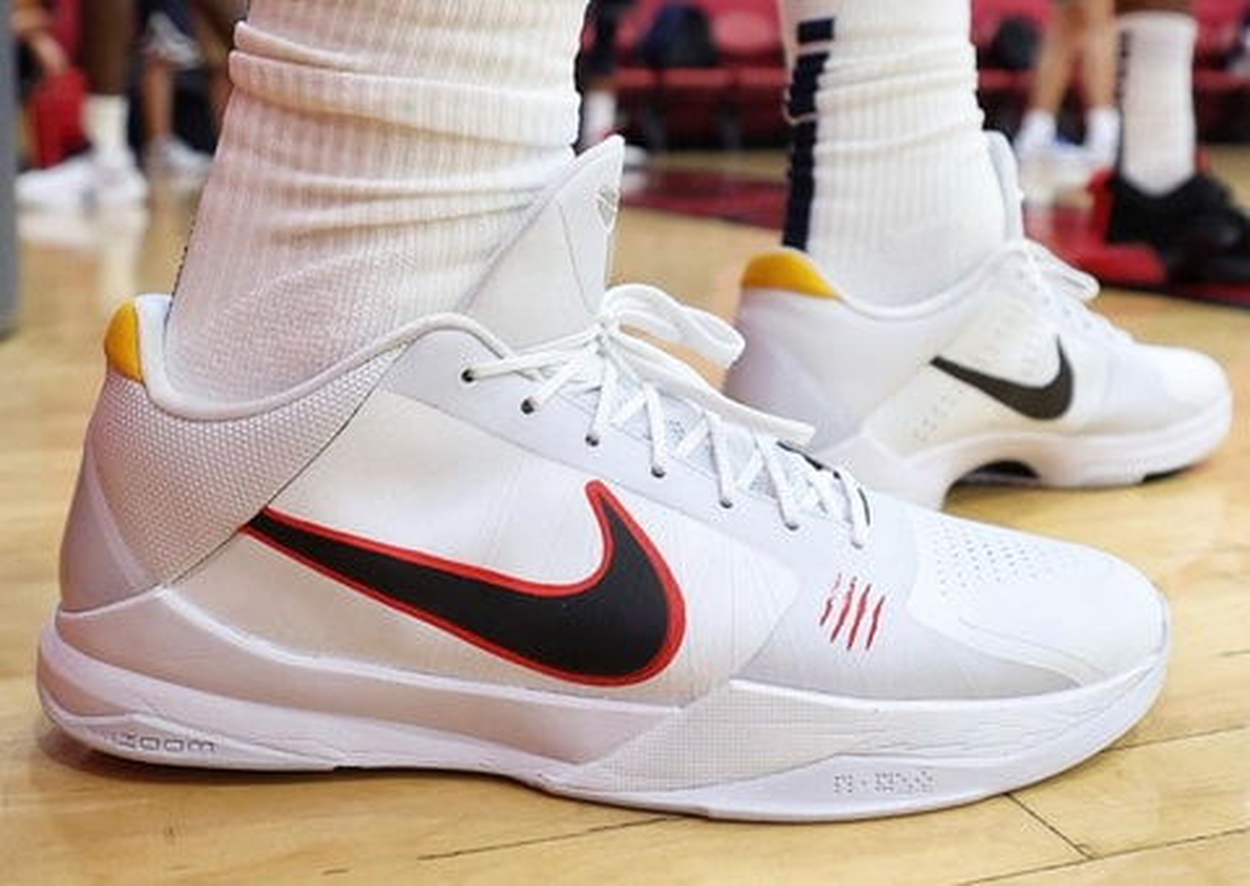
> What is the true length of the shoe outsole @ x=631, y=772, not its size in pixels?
304mm.
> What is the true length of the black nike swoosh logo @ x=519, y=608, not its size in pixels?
125mm.
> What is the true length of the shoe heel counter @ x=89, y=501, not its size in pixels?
86mm.
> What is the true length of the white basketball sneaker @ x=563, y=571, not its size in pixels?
306mm.
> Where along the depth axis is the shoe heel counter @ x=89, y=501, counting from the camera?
685mm.
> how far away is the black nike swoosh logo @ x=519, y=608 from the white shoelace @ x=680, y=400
81mm.
